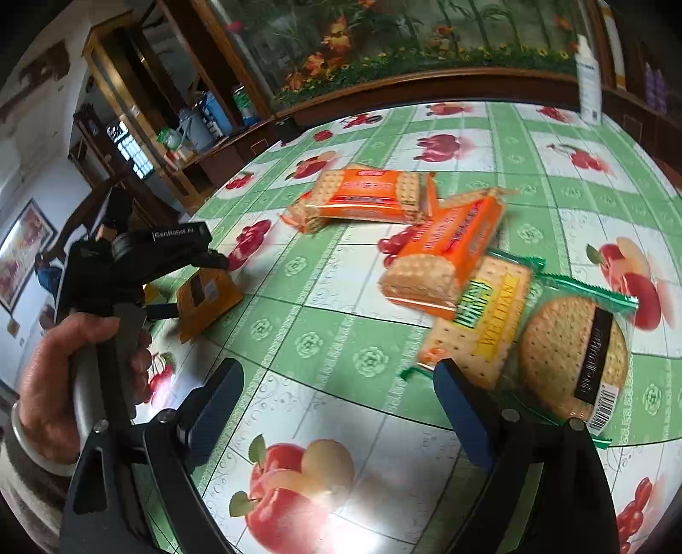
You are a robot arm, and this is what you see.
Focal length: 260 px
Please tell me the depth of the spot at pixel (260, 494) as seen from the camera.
12.3 cm
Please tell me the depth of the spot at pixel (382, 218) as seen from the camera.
22.2 cm
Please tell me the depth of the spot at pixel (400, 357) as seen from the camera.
15.2 cm
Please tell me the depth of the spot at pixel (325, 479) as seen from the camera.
11.9 cm
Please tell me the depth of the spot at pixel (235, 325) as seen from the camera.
22.7 cm
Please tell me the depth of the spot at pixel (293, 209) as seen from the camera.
27.6 cm
